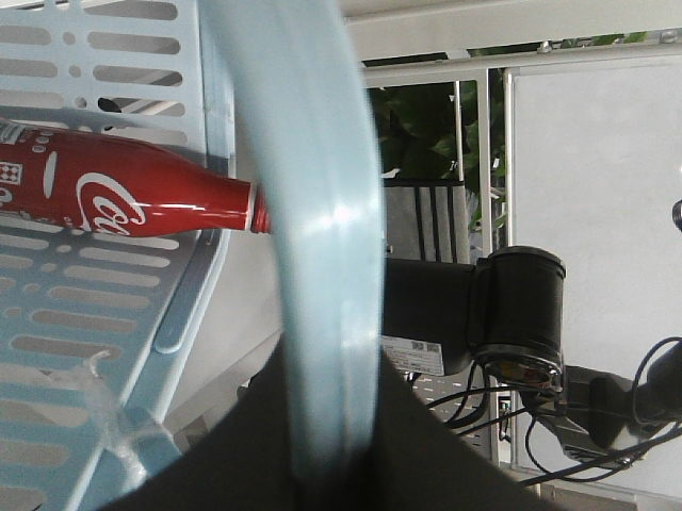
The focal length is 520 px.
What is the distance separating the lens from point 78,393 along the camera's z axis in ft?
0.739

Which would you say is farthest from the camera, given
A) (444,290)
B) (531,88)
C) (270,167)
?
(531,88)

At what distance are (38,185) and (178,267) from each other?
0.084m

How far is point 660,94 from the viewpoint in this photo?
3.176 ft

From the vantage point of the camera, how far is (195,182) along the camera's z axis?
283 mm

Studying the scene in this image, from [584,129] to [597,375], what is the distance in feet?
2.122

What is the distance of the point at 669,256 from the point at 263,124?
125.1cm

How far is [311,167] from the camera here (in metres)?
0.066

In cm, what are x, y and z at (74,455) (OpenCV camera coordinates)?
(-9.7, 8.6, 20.6)

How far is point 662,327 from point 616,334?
0.303 ft

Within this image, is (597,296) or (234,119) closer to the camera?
(234,119)

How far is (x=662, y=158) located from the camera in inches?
39.90

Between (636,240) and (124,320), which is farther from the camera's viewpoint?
(636,240)

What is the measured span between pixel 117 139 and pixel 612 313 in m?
1.204

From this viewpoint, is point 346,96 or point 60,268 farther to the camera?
point 60,268

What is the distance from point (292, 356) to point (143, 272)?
24.5 centimetres

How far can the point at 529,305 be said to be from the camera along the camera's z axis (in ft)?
1.250

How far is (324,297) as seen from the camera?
7.1 centimetres

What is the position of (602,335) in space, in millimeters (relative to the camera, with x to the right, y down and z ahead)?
(637, 237, 1231)

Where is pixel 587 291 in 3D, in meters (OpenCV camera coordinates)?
(0.585, 0.129, 1.193)

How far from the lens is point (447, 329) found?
396mm

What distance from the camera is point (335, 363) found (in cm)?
7.5

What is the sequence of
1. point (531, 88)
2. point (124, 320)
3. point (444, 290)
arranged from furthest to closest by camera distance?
point (531, 88) > point (444, 290) > point (124, 320)
